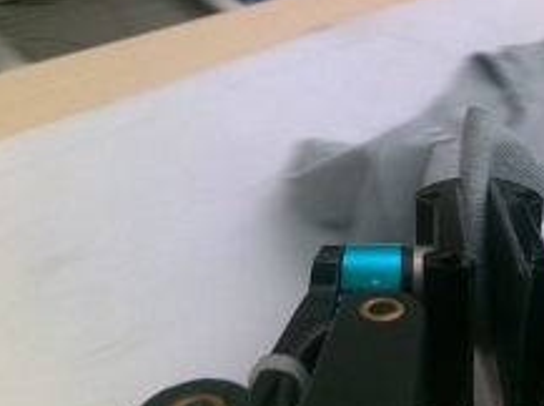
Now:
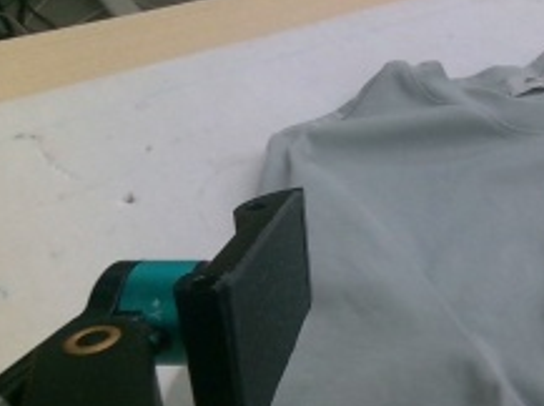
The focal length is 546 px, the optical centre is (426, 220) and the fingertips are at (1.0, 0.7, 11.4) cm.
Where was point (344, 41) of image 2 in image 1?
[200, 101]
